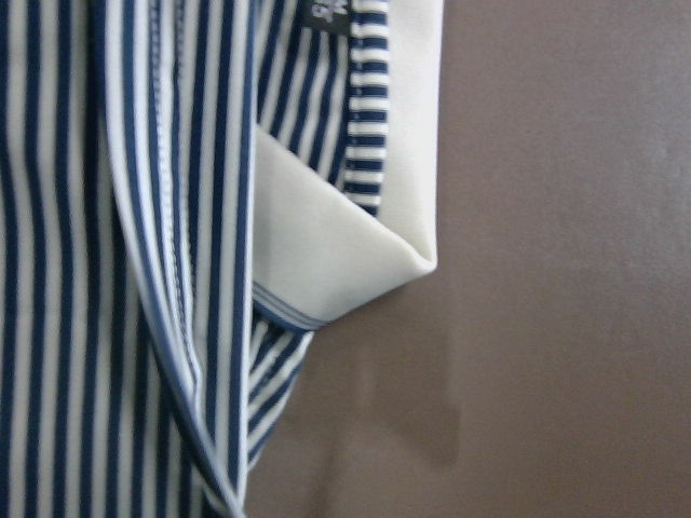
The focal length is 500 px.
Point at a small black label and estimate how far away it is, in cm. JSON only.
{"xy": [315, 16], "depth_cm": 13.3}
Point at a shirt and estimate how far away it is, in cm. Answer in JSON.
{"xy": [217, 164], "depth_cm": 12.5}
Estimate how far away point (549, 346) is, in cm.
18.0
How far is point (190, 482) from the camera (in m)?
0.131
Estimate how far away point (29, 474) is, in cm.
12.3
